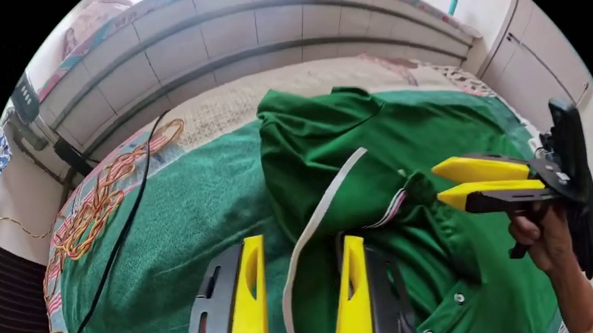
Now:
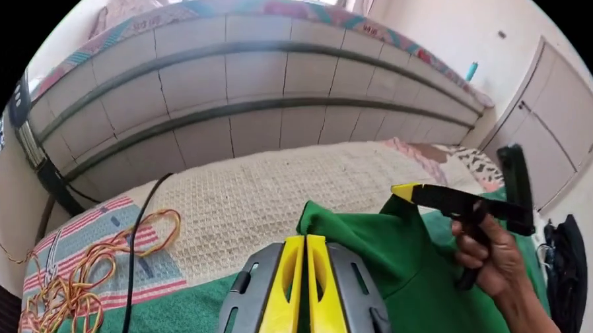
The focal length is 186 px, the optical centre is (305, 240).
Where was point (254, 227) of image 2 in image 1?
[238, 112]
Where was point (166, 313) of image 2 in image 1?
[172, 170]
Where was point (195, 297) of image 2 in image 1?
[194, 153]
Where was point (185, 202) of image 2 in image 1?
[186, 113]
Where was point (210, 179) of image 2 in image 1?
[203, 99]
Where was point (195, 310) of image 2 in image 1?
[193, 159]
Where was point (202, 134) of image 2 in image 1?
[192, 92]
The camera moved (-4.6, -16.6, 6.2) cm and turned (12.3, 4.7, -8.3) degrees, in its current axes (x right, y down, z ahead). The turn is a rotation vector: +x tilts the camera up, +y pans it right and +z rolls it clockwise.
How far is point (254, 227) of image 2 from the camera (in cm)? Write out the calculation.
In image 1: (238, 112)
Lens distortion: too large to triangulate
Depth by eye ≈ 24.7 cm
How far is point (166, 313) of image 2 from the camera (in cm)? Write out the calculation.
In image 1: (172, 170)
Lens distortion: too large to triangulate
Depth by eye ≈ 16.3 cm
